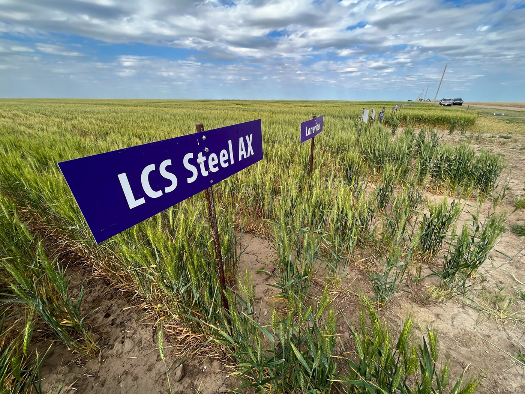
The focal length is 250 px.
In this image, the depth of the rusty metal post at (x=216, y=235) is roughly 734 mm.
